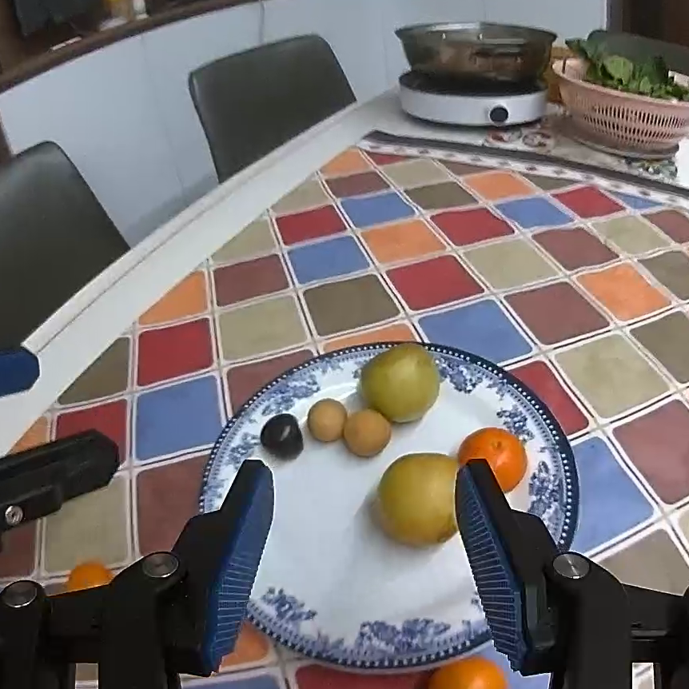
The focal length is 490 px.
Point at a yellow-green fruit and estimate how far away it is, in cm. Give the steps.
Pixel: (398, 382)
Edges: (366, 402), (436, 367)
Size in the image = √((436 - 366)² + (402 - 367)²) = 78 px
Physical size ≈ 4.7 cm
Distance = focal length × physical size / size in the image = 490 × 4.7 / 78 = 29.5 cm
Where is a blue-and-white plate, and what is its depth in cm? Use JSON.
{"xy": [345, 595], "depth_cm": 23.3}
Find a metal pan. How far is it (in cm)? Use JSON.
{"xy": [438, 50], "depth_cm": 65.8}
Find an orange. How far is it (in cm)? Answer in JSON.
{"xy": [505, 444], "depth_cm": 25.7}
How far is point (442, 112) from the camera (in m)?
0.690
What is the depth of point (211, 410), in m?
0.342
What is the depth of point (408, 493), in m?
0.233
